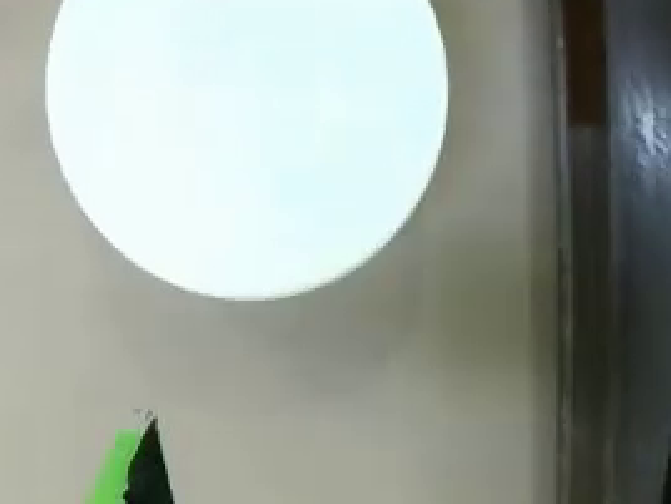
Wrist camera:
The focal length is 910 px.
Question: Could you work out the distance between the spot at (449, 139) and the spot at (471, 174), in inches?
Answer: approximately 0.5 in

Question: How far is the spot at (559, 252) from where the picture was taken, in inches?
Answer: approximately 11.0 in

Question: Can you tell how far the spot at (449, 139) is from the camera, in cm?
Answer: approximately 28.4 cm

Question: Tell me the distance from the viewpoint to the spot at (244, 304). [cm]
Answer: approximately 30.5 cm

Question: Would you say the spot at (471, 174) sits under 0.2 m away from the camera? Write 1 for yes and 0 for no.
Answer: 0

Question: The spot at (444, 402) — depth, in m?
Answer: approximately 0.301 m

